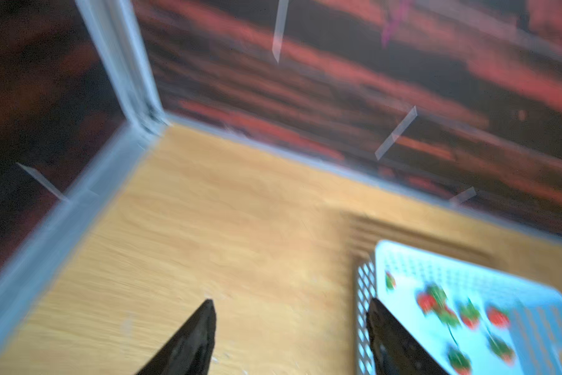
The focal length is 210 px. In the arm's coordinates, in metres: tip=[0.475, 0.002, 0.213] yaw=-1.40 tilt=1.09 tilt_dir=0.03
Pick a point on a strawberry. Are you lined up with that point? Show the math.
Strawberry: pixel (496, 315)
Going straight down, the gripper lands at: (241, 330)
Error right in the picture ≈ 0.408 m
Error up in the picture ≈ 0.021 m
Picture right, in the arm's axes = (cos(yaw), sin(yaw)) = (cos(-1.40), sin(-1.40)) = (0.170, -0.985)
Picture up, in the arm's axes = (-sin(yaw), cos(yaw)) = (0.985, 0.170)
Move = error right × picture right + error up × picture up = 0.408 × (0.170, -0.985) + 0.021 × (0.985, 0.170) = (0.090, -0.398) m
New position = tip + move = (0.475, 0.002) + (0.090, -0.398) = (0.565, -0.396) m
Distance to move = √(0.090² + (-0.398)²) = 0.408 m
Lined up (within 0.02 m)? 0.408 ≥ 0.02, so no
